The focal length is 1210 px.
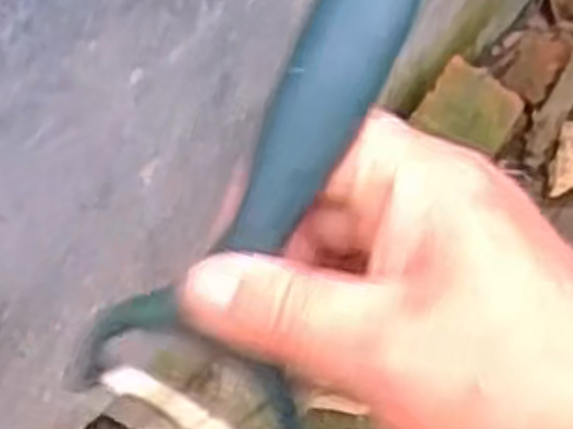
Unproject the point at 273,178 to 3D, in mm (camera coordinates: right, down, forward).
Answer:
(-3, -9, 283)

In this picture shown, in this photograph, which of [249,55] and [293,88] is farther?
[249,55]

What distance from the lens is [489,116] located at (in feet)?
4.514

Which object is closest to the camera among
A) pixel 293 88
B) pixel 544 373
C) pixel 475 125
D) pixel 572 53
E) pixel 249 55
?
pixel 544 373

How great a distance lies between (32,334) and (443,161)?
811 mm

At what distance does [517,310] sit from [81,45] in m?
0.639

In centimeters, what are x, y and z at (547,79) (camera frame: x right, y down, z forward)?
(33.2, -17.2, 154.4)

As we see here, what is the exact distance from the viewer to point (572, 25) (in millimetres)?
1607

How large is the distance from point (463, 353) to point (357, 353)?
2.3 cm

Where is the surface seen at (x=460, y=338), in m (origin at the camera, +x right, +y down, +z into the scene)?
(0.036, 0.026, 0.252)

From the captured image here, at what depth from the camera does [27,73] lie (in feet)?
2.687

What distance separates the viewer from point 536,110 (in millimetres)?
1529

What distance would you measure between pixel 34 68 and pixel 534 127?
0.860 metres

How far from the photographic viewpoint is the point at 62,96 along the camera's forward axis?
2.829 ft

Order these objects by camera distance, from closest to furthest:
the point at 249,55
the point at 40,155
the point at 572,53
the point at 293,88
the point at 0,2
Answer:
the point at 293,88, the point at 0,2, the point at 40,155, the point at 249,55, the point at 572,53

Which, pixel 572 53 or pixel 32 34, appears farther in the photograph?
pixel 572 53

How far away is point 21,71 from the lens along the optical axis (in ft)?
2.672

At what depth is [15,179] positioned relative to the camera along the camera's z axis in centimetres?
88.0

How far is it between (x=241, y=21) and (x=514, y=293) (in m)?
0.793

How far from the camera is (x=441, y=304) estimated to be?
9.99 inches

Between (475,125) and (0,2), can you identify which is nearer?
(0,2)

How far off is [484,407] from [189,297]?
0.071 m

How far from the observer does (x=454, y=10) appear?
1.421 m
